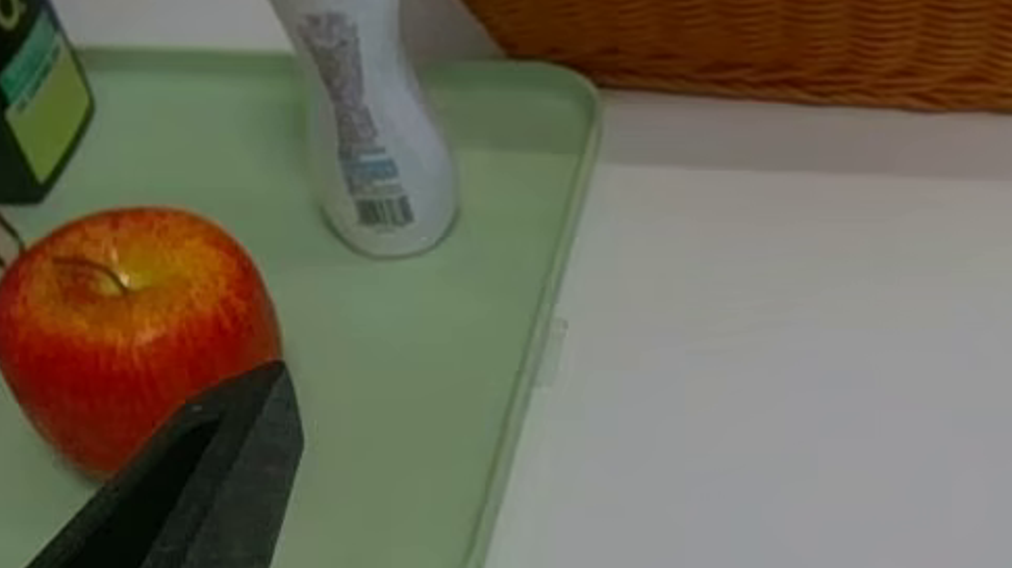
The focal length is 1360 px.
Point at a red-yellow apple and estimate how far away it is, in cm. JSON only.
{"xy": [134, 315], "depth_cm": 36.4}
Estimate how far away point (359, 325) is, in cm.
45.4
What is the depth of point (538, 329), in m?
0.443
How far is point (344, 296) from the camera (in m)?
0.463
